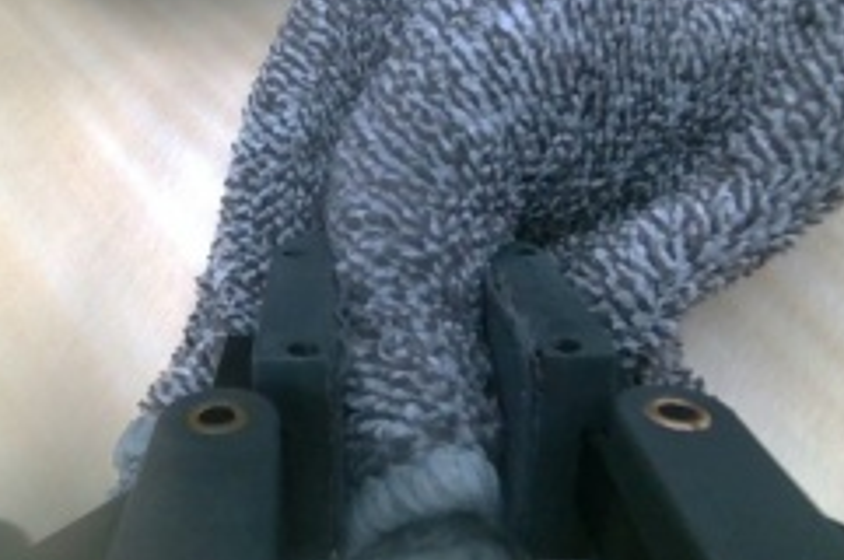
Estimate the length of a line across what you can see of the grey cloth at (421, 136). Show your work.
Physical size: about 6.0 cm
Edge pixels: (275, 45), (691, 304)
Size in the image = sqrt((691 - 275)^2 + (304 - 45)^2) = 490 px
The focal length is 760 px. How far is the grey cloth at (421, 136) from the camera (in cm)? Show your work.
Distance from the camera = focal length * physical size / size in the image = 760 * 6.0 / 490 = 9.3 cm
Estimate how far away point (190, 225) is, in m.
0.135
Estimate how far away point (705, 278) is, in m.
0.091
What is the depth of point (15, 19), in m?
0.157
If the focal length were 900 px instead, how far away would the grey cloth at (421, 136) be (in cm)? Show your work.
Distance from the camera = focal length * physical size / size in the image = 900 * 6.0 / 490 = 11.0 cm
